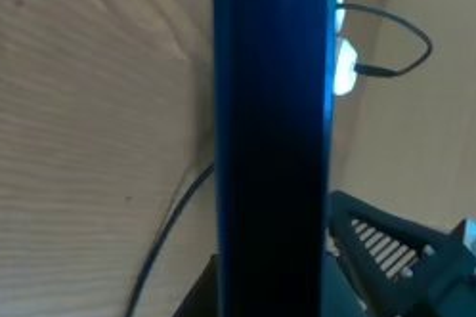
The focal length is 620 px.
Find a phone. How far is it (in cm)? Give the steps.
Position in the image: (276, 10)
Edges: (215, 66), (331, 66)
Size in the image = 331 − 215 = 116 px
Physical size ≈ 1.0 cm
Depth = focal length × physical size ÷ size in the image = 620 × 1.0 ÷ 116 = 5.3 cm
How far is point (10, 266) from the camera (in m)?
0.272
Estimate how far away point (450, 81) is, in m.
1.000
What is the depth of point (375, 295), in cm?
30.9
